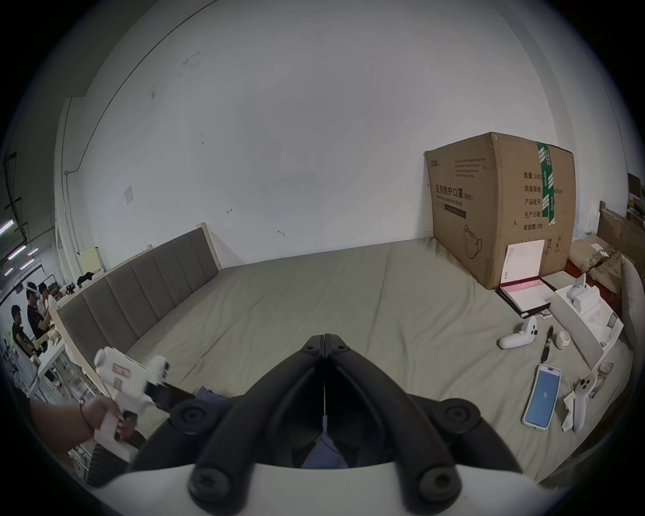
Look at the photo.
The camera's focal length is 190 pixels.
Looking through the camera, the surface at (178, 362) is about 0.455 m away.
The range from the camera to the surface at (428, 240) is 0.978 m.
Seen from the camera, the surface at (370, 109) lies at a depth of 0.813 m.
Between the surface at (446, 179) and the surface at (360, 164), the distance is 0.462 m.
